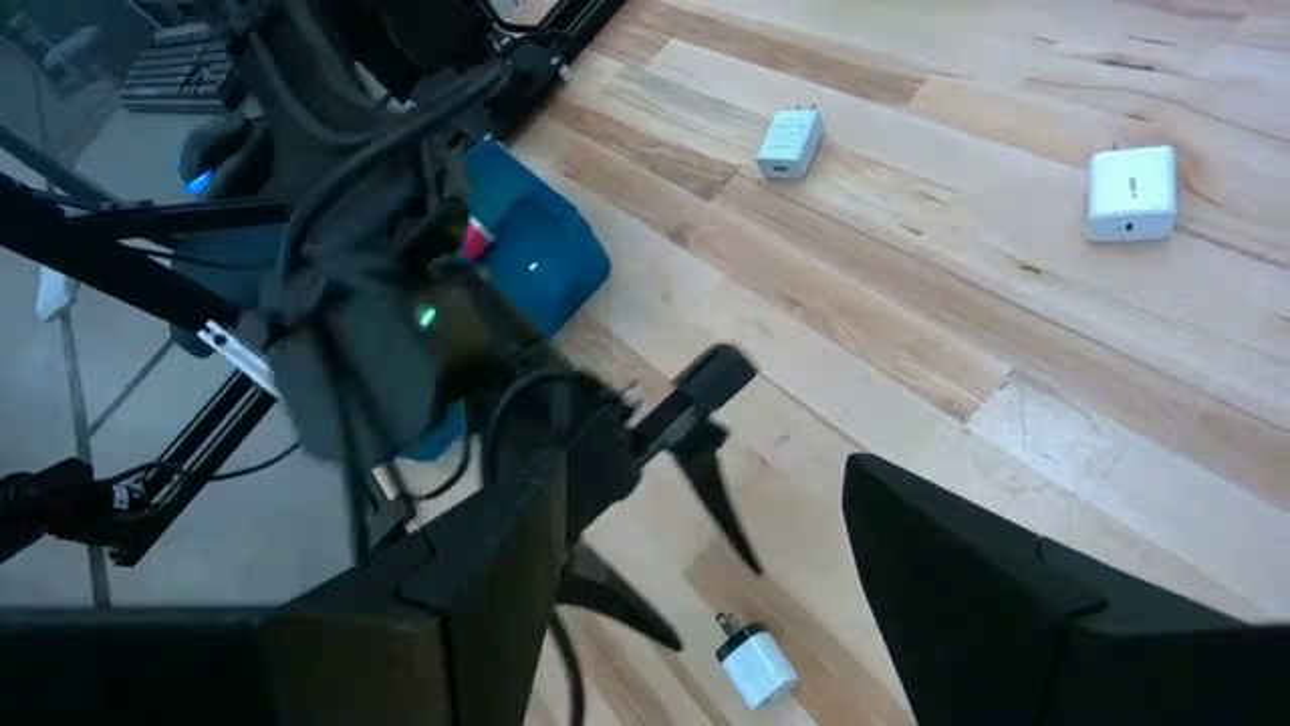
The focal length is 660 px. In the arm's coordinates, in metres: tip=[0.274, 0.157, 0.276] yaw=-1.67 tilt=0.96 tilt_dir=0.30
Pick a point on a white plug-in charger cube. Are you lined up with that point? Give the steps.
White plug-in charger cube: pixel (1131, 172)
Where the gripper would land if it went straight down: (939, 639)
Gap right in the image ≈ 0.150 m
Gap up in the image ≈ 0.232 m
Image right, in the arm's axes = (cos(yaw), sin(yaw)) = (cos(-1.67), sin(-1.67)) = (-0.099, -0.995)
Image up, in the arm's axes = (-sin(yaw), cos(yaw)) = (0.995, -0.099)
Move = gap right · image right + gap up · image up = 0.150 · (-0.099, -0.995) + 0.232 · (0.995, -0.099) = (0.216, -0.172) m
Target = tip + move = (0.274, 0.157) + (0.216, -0.172) = (0.490, -0.015) m
Length of the move = √(0.216² + (-0.172)²) = 0.276 m
Lined up (within 0.02 m)? 0.276 ≥ 0.02, so no
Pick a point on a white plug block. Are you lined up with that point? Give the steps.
White plug block: pixel (791, 144)
Where the gripper would land if it went straight down: (939, 639)
Gap right in the image ≈ -0.033 m
Gap up in the image ≈ 0.344 m
Image right, in the arm's axes = (cos(yaw), sin(yaw)) = (cos(-1.67), sin(-1.67)) = (-0.099, -0.995)
Image up, in the arm's axes = (-sin(yaw), cos(yaw)) = (0.995, -0.099)
Move = gap right · image right + gap up · image up = -0.033 · (-0.099, -0.995) + 0.344 · (0.995, -0.099) = (0.346, -0.001) m
Target = tip + move = (0.274, 0.157) + (0.346, -0.001) = (0.620, 0.156) m
Length of the move = √(0.346² + (-0.001)²) = 0.346 m
Lined up (within 0.02 m)? 0.346 ≥ 0.02, so no
